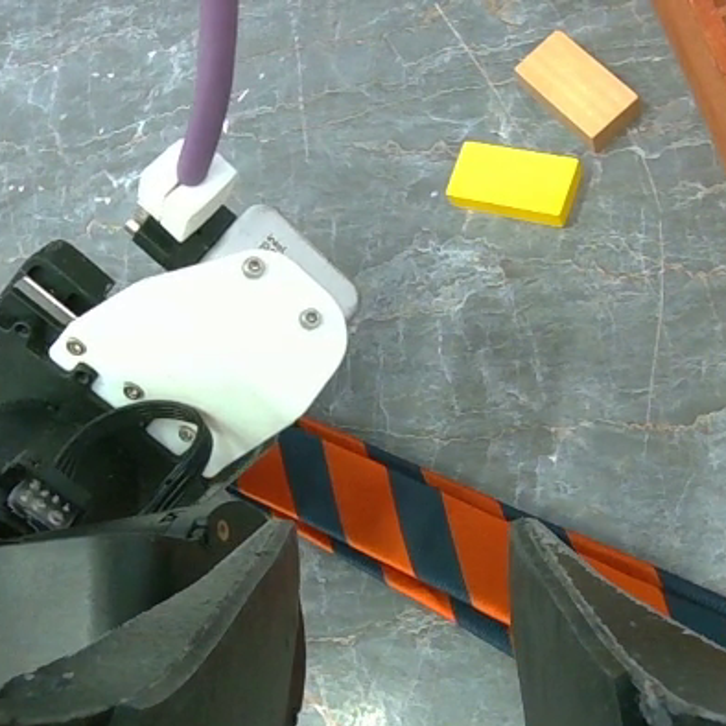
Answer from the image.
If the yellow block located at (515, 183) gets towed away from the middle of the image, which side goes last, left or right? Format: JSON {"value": "left"}
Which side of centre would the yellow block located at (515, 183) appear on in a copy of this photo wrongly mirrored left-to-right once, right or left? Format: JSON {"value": "left"}
